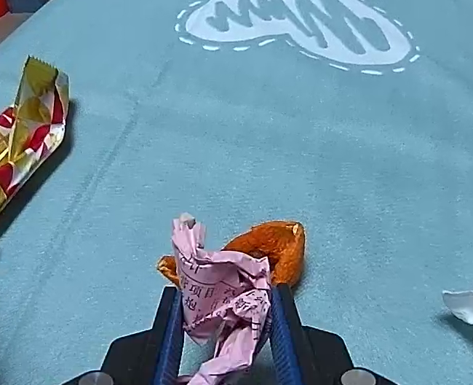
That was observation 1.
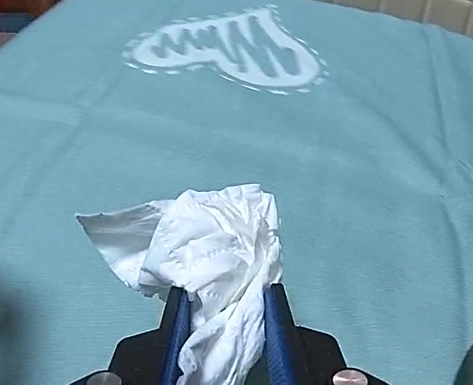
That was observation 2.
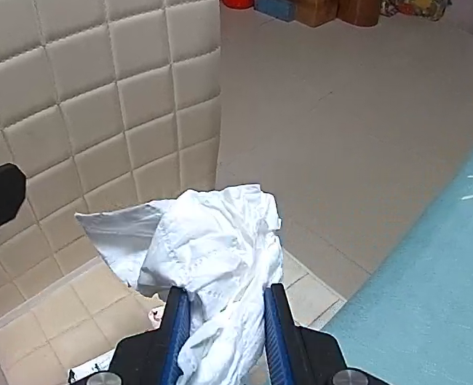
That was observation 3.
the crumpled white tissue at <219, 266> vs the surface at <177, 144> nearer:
the crumpled white tissue at <219, 266>
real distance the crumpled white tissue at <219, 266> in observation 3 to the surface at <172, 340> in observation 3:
3 cm
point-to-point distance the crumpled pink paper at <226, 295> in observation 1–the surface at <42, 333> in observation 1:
9 cm
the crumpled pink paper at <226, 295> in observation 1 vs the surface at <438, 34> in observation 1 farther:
the surface at <438, 34> in observation 1
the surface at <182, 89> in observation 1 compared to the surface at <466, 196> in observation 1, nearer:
the surface at <466, 196> in observation 1
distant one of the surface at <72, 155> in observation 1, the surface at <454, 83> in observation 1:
the surface at <454, 83> in observation 1
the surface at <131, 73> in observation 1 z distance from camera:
26 cm
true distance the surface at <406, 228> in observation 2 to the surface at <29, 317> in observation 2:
20 cm
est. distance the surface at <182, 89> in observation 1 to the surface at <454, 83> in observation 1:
17 cm
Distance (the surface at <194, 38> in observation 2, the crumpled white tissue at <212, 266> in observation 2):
30 cm
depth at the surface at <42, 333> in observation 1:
16 cm
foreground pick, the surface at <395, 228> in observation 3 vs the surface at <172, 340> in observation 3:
the surface at <172, 340> in observation 3
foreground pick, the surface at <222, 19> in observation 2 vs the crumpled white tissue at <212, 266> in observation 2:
the crumpled white tissue at <212, 266> in observation 2
